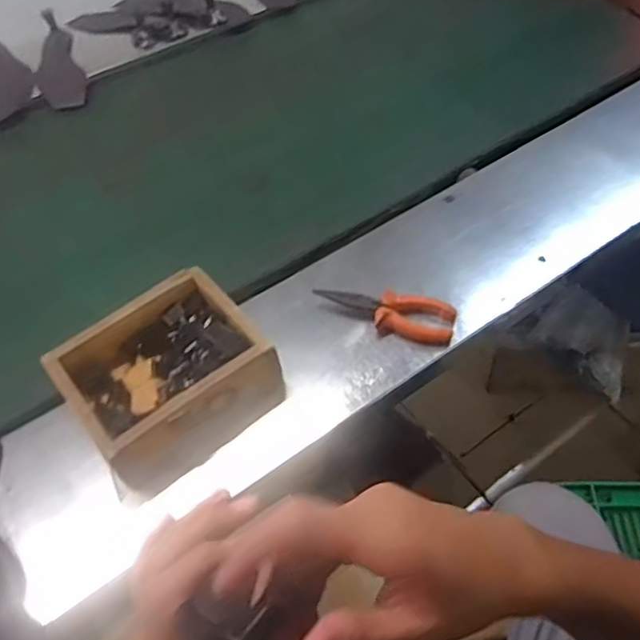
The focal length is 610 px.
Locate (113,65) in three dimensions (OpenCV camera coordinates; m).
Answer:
(-0.350, -0.433, 1.058)

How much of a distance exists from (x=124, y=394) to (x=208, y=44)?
2.414 feet

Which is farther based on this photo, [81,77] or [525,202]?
[81,77]

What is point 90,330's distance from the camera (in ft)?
2.055

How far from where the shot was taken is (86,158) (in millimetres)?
930

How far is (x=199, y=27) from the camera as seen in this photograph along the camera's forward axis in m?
1.104

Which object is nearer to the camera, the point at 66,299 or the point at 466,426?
the point at 66,299

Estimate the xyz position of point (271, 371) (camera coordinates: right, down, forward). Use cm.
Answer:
(-4.7, 5.1, 60.3)

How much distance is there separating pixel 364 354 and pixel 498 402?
0.949 meters

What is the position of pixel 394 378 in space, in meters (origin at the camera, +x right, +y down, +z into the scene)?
(0.077, 0.060, 0.626)

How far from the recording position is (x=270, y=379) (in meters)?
0.607

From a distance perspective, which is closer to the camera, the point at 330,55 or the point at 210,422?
the point at 210,422

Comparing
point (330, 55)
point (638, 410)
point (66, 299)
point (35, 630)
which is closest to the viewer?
point (35, 630)

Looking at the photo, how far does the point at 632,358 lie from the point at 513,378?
258 millimetres

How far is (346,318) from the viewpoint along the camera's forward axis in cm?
67.6

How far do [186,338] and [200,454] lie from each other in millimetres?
119

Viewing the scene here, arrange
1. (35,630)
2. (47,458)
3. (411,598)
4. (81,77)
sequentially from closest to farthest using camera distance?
(411,598) < (35,630) < (47,458) < (81,77)

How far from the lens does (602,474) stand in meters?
1.410

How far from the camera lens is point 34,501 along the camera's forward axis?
1.922 feet

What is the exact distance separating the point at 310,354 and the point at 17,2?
61.02 inches

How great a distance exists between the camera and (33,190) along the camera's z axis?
2.939 feet

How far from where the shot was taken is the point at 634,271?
2.919ft

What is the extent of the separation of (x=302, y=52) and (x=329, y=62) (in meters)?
0.055
